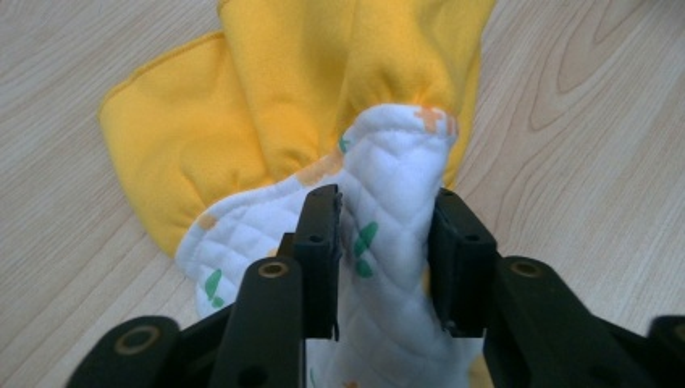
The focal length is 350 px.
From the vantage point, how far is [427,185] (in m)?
0.092

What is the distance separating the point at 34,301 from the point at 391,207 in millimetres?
165

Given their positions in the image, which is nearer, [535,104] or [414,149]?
[414,149]

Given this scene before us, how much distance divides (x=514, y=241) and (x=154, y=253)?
0.547 ft

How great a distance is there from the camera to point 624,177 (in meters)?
0.174

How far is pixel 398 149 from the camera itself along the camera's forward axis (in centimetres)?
9.2

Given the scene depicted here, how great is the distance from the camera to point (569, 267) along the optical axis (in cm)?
16.3

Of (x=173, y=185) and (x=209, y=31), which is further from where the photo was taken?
(x=209, y=31)

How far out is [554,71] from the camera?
0.614 feet

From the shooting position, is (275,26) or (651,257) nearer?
(275,26)

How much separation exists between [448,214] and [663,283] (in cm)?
14.8

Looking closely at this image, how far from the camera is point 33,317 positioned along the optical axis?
0.494ft

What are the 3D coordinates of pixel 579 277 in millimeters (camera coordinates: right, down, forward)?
(110, 39, 162)

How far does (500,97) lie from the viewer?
18.2 centimetres

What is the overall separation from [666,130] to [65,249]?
300 millimetres

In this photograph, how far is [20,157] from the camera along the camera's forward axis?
16.7 cm

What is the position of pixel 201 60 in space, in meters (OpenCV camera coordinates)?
(-0.068, -0.064, 0.167)

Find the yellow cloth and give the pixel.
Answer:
(323, 89)
